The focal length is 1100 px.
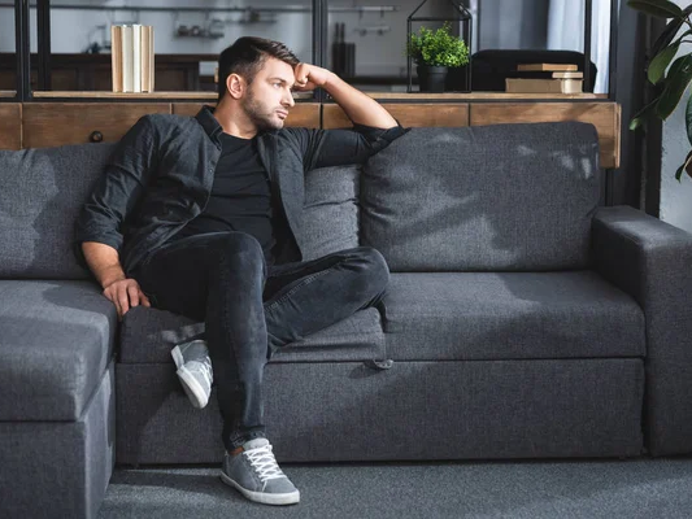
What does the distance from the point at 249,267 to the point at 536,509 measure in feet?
2.80

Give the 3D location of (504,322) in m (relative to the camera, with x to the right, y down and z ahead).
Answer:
(0.39, 0.15, 2.71)

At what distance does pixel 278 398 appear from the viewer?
8.83 ft

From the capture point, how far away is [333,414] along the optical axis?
2707 millimetres

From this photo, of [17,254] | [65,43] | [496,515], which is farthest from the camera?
[65,43]

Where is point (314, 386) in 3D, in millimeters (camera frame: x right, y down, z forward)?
(-76, 310, 2696)

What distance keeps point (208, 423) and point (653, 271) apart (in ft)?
3.81

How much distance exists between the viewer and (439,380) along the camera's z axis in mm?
2714

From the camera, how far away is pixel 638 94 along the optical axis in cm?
449

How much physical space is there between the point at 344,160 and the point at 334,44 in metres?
4.27

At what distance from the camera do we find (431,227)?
320 cm

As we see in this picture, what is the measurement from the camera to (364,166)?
3.31 meters

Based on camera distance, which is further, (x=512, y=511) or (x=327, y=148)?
(x=327, y=148)

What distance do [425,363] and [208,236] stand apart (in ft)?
2.04

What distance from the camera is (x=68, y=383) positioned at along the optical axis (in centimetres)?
222

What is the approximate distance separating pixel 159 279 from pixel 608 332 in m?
1.12

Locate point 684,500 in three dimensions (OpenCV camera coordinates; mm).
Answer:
(777, 552, 2521)

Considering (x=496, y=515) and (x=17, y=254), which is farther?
(x=17, y=254)

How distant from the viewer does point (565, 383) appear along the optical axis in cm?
273

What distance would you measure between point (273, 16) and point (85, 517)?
5.58 meters

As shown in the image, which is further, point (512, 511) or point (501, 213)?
point (501, 213)

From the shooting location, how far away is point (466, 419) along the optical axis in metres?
2.73

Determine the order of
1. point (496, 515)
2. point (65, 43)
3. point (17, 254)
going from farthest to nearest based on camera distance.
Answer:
1. point (65, 43)
2. point (17, 254)
3. point (496, 515)
